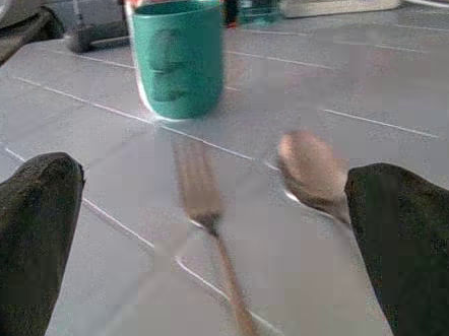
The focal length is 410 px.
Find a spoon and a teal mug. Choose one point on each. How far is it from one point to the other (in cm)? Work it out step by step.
Spoon: pixel (314, 174), depth ≈ 24.3 cm
Teal mug: pixel (176, 34), depth ≈ 30.7 cm
Difference across the image ≈ 12.9 cm
Depth difference = 30.7 - 24.3 = 6.4 cm
Total distance = √(difference across the image² + depth difference²) = √(12.9² + 6.4²) = 14.4 cm
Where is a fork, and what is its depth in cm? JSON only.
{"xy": [198, 189], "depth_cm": 25.8}
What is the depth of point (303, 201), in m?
0.237
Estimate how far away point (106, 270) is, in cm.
20.6
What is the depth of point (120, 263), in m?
0.210
